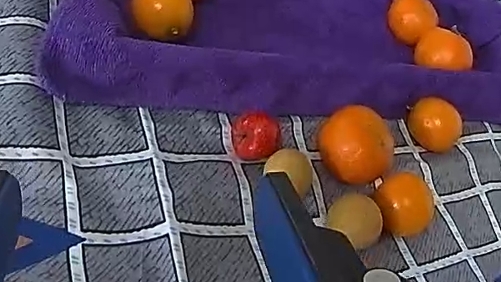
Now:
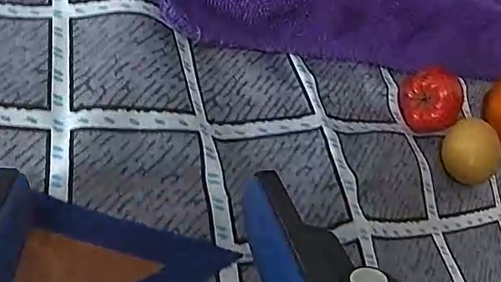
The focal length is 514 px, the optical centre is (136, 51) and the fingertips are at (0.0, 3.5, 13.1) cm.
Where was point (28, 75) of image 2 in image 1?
out of view
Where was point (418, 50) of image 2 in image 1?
[245, 99]
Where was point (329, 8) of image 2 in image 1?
[162, 75]
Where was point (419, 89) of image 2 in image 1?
[241, 128]
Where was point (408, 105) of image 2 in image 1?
[235, 140]
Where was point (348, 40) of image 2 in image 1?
[184, 95]
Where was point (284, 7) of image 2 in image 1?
[125, 77]
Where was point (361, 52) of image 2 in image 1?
[198, 102]
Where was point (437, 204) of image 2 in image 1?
[255, 213]
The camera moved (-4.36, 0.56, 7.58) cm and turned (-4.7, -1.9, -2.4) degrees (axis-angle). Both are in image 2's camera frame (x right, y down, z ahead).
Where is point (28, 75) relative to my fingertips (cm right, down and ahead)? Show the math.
Match in image 1: out of view, so can't triangulate
Estimated depth ≈ 13.8 cm
Right of the camera = (x − centre x) × depth ÷ focal length = (28 − 136) × 13.8 ÷ 514 = -2.9 cm
Down from the camera = (y − centre y) × depth ÷ focal length = (75 − 51) × 13.8 ÷ 514 = 0.6 cm
Offset = (right, down, depth) − fingertips = (-2.9, 0.6, 13.8) − (0.0, 3.5, 13.1) = (-2.9, -2.9, 0.7) cm
Would the fingertips close on that exact spot? no
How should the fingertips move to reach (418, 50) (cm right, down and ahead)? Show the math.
Match in image 1: (245, 99)
Lens distortion: too large to triangulate
Estimated depth ≈ 17.1 cm
Right of the camera ≈ 10.6 cm
Down from the camera ≈ 0.0 cm
Offset = (right, down, depth) − fingertips = (10.6, 0.0, 17.1) − (0.0, 3.5, 13.1) = (10.6, -3.5, 4.0) cm
Would the fingertips close on that exact spot? no
